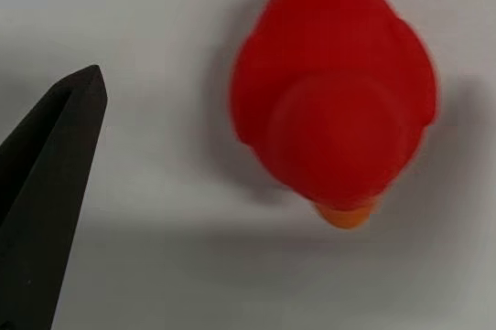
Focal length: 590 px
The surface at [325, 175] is 1.6 inches above the table.
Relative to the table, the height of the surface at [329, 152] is 1.6 inches.
